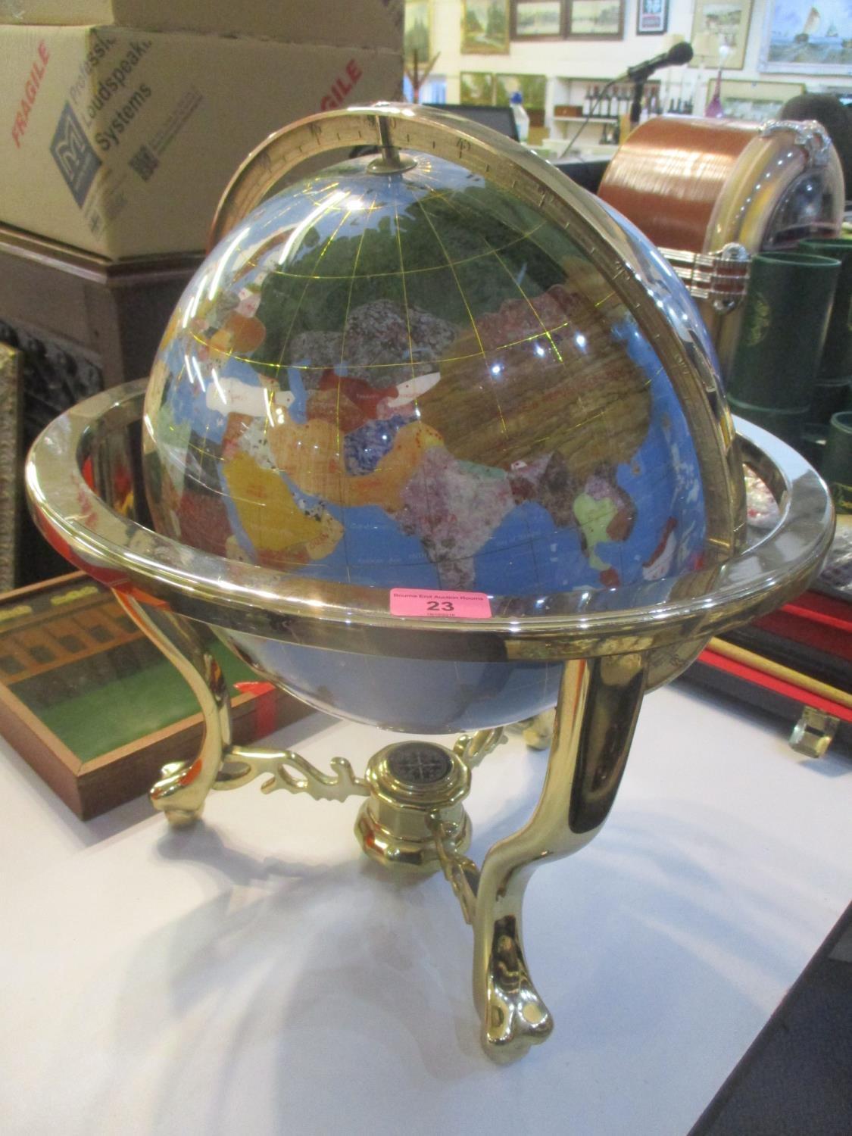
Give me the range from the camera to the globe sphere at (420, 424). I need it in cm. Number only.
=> 67.8
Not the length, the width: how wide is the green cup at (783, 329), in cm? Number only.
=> 7.3
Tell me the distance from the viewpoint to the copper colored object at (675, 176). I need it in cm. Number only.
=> 149.2
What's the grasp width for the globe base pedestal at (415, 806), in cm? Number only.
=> 7.1
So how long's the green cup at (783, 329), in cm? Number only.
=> 14.1
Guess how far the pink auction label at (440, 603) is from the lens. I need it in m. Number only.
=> 0.644
